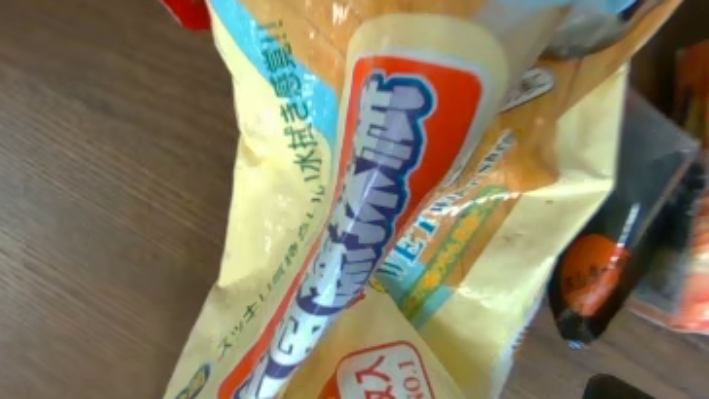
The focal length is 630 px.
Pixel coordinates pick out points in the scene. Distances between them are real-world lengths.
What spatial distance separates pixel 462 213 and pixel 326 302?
0.041 m

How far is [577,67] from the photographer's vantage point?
12.2 centimetres

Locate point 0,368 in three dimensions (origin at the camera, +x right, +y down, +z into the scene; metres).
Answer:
(-0.129, 0.063, 0.218)

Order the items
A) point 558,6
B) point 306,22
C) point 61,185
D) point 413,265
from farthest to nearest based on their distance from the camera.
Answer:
1. point 61,185
2. point 413,265
3. point 306,22
4. point 558,6

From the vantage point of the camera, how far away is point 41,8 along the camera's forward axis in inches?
7.99

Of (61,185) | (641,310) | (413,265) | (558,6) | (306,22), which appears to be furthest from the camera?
(61,185)

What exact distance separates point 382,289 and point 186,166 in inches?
3.33

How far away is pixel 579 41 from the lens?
116mm

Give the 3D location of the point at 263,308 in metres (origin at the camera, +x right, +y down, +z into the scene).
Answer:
(-0.023, 0.027, 0.158)

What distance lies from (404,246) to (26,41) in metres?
0.150

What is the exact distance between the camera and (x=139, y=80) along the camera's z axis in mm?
203

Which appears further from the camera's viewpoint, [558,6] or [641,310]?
[641,310]

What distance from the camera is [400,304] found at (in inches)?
6.21

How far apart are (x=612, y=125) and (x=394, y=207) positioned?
5.5cm

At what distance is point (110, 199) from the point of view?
0.681 ft

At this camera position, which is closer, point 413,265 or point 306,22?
point 306,22

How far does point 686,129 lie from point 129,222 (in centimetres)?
16.7

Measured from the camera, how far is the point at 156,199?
0.206 m

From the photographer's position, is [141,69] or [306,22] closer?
[306,22]

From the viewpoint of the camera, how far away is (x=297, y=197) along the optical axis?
6.44 inches

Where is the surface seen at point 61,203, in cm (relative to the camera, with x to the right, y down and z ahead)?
(-10.2, 0.2, 20.9)

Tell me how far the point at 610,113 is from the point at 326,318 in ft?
0.242

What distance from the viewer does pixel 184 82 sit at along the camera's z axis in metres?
0.201
